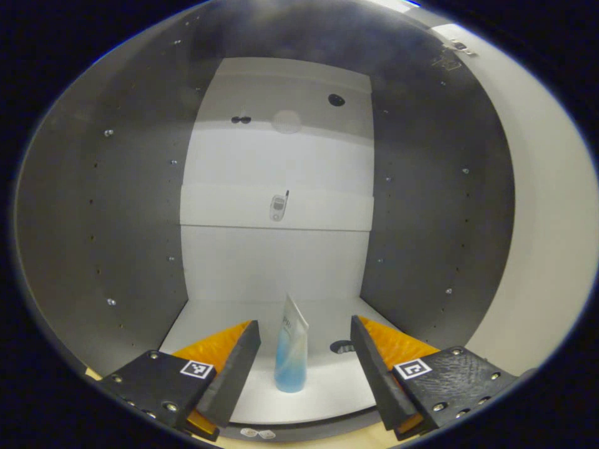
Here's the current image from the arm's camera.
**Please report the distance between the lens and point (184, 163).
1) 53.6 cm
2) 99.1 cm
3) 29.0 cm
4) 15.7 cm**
3

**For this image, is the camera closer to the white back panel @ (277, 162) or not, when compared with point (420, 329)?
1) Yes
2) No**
2

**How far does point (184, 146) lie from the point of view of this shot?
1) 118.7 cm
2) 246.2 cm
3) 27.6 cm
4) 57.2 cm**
3

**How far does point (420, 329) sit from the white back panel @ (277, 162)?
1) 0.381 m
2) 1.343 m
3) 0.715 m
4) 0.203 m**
1

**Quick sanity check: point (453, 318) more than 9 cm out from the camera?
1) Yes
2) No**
1

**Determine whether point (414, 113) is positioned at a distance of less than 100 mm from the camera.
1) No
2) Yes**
1

